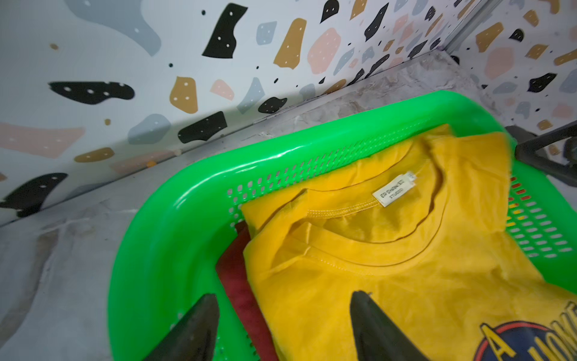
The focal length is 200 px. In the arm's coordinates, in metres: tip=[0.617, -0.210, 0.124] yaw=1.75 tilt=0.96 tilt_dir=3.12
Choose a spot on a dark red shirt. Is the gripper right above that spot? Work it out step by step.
Dark red shirt: at (237, 281)
Going straight down, the gripper lands at: (266, 298)
Offset right in the picture: about -0.019 m
Offset up in the picture: about 0.011 m
Picture right, in the arm's axes = (cos(yaw), sin(yaw)) = (cos(1.75), sin(1.75)) = (-0.178, 0.984)
Picture up, in the arm's axes = (-sin(yaw), cos(yaw)) = (-0.984, -0.178)
Move = offset right * picture right + offset up * picture up = -0.019 * (-0.178, 0.984) + 0.011 * (-0.984, -0.178) = (-0.007, -0.021) m
Target = tip + move = (0.617, -0.210) + (-0.007, -0.021) = (0.610, -0.231) m
Distance to move = sqrt((-0.007)^2 + (-0.021)^2) = 0.022 m
Lined up (within 0.02 m)? 0.022 >= 0.02, so no
